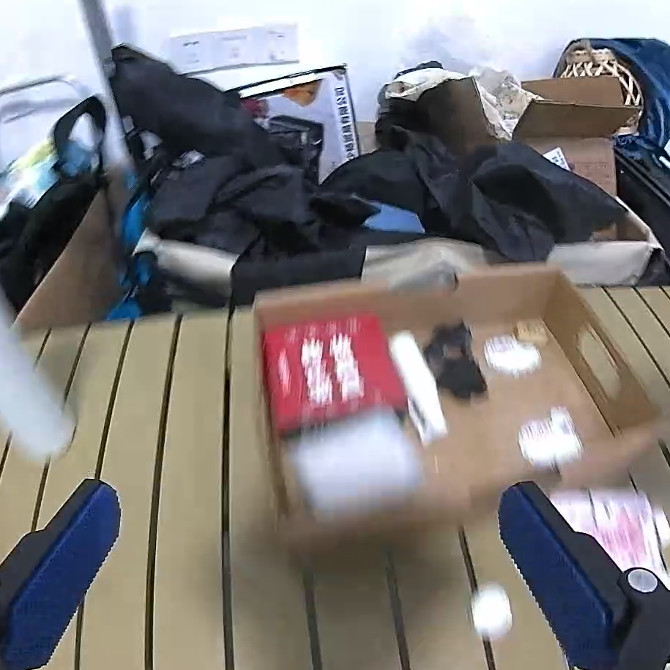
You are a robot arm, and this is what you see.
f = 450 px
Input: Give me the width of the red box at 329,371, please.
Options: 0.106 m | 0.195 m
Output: 0.106 m
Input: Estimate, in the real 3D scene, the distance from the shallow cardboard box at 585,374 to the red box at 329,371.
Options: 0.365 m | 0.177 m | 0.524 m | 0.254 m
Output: 0.254 m
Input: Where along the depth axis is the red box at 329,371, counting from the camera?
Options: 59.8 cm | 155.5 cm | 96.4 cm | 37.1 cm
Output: 37.1 cm
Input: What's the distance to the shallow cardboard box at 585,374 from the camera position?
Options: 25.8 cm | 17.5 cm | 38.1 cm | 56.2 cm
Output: 38.1 cm
